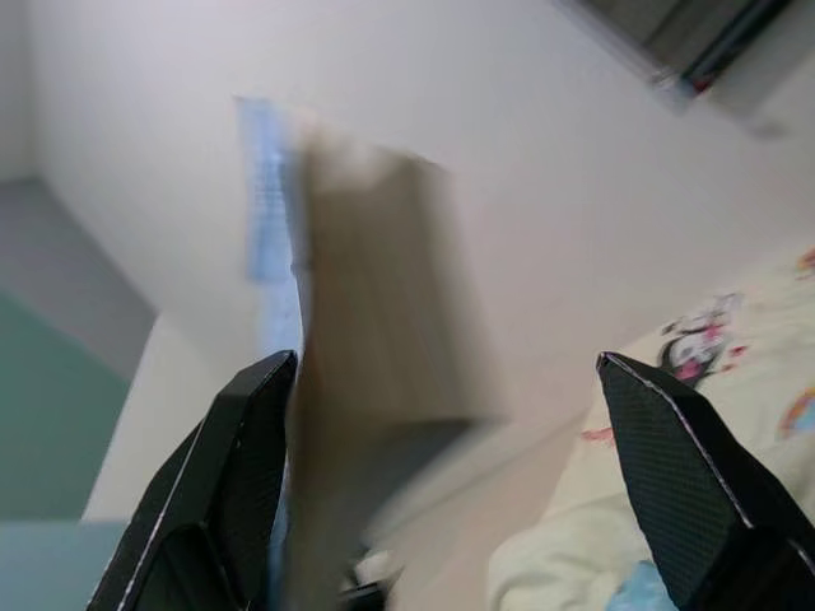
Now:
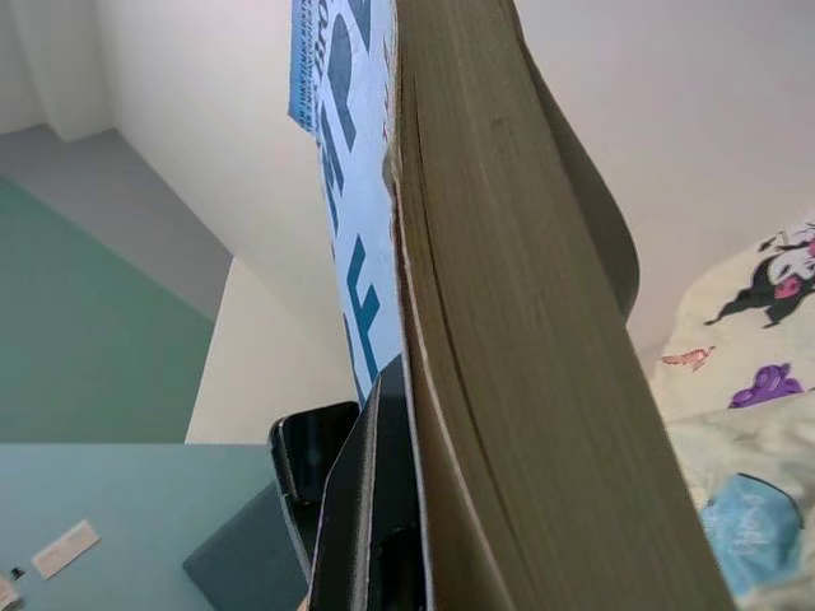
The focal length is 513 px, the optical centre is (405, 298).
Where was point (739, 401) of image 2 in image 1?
hidden
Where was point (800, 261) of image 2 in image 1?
[698, 345]
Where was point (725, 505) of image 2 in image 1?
[631, 594]
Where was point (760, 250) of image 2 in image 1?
[663, 333]
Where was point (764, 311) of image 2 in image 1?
hidden
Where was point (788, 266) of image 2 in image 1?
[688, 349]
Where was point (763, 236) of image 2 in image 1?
[666, 321]
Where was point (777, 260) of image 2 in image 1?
[678, 343]
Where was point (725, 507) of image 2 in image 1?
[631, 595]
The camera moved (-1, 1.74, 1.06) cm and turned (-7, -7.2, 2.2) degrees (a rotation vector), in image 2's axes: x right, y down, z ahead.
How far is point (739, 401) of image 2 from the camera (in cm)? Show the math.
In image 1: hidden, so can't triangulate
Depth by eye ≈ 61.3 cm
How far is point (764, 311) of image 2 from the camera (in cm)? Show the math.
In image 1: hidden, so can't triangulate
Depth by eye ≈ 71.7 cm
